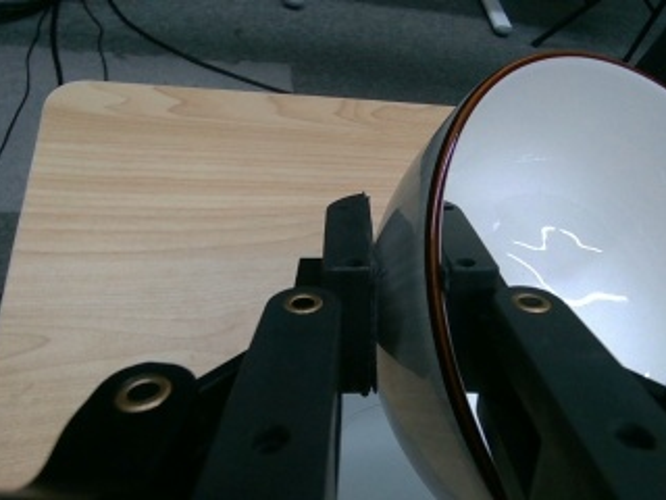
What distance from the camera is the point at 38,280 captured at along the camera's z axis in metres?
0.249

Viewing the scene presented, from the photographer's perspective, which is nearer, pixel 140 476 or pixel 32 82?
pixel 140 476

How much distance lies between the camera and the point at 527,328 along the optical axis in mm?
69

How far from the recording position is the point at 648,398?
0.054 metres

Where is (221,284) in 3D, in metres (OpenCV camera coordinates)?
(-0.064, 0.020, 0.267)

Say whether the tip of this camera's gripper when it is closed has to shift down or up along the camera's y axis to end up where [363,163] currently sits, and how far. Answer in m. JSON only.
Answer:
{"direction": "up", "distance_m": 0.059}

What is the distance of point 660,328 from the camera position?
6.16 inches

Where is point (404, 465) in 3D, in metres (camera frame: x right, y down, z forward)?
(0.037, 0.112, 0.232)

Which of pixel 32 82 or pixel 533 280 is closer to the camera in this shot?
pixel 533 280

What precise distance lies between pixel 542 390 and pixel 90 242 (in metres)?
0.266

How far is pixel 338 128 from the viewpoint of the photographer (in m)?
0.347

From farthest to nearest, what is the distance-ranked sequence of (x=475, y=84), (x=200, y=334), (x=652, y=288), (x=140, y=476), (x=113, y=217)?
(x=475, y=84)
(x=113, y=217)
(x=200, y=334)
(x=652, y=288)
(x=140, y=476)

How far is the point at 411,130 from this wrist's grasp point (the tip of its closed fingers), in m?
0.275

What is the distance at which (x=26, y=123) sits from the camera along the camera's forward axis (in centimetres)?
112.9

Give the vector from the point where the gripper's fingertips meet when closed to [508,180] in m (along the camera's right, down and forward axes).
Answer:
(0.050, -0.020, 0.047)

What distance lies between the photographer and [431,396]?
3.13 inches

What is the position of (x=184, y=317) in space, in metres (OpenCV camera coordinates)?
(-0.081, 0.037, 0.253)

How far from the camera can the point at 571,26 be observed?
5.622 feet

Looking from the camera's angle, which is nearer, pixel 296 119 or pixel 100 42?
pixel 296 119

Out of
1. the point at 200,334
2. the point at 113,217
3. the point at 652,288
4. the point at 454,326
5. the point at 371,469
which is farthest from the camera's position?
the point at 113,217

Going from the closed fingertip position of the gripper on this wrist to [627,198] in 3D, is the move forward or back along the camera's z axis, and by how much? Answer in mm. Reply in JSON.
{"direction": "forward", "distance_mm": 51}

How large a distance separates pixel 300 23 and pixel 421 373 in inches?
60.52

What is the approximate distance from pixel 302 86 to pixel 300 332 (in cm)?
131.9

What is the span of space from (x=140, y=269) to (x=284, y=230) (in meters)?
0.087

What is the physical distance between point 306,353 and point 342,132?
0.299 m

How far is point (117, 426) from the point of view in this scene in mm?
59

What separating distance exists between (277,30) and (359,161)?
4.054 ft
